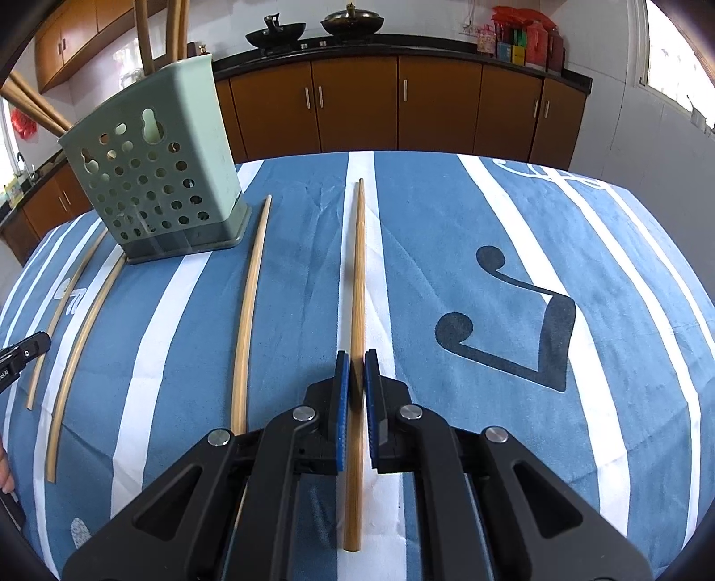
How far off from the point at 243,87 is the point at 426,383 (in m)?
1.368

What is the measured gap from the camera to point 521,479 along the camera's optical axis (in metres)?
0.047

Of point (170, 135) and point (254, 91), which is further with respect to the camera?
point (254, 91)

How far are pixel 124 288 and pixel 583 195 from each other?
0.515 m

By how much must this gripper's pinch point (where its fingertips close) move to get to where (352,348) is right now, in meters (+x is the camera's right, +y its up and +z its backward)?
(-0.003, 0.007, -0.007)

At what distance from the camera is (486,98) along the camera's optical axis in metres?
1.009

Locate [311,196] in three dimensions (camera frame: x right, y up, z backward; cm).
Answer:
(-4.1, 8.4, -23.6)

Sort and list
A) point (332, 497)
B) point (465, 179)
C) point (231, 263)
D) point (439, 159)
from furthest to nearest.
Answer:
point (439, 159)
point (465, 179)
point (231, 263)
point (332, 497)

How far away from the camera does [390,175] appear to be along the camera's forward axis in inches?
10.17

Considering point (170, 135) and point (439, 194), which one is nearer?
point (170, 135)

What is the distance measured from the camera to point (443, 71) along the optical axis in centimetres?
92.6

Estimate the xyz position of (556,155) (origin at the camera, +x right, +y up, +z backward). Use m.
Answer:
(1.219, 0.826, -1.214)

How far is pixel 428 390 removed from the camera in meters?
0.122

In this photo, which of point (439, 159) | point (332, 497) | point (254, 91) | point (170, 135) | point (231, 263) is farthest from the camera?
point (254, 91)

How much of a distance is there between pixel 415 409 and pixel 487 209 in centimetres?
20.3

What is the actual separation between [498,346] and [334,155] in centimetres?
26.8

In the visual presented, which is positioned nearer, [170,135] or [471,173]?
[170,135]

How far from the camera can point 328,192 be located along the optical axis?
240 mm

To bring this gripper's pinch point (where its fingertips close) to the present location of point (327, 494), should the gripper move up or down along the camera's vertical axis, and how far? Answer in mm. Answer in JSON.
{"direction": "down", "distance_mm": 49}

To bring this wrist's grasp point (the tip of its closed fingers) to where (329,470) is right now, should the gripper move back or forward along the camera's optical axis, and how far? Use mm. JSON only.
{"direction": "back", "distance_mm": 67}

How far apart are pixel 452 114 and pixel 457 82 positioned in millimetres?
173

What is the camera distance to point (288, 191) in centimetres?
24.4

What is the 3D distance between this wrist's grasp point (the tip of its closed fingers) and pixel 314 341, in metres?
0.029

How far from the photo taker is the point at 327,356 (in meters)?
0.136

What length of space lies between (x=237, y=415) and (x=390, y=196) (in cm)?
20.4

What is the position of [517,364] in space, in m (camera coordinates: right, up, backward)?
(0.085, -0.039, -0.126)

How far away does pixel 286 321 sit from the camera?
151 mm
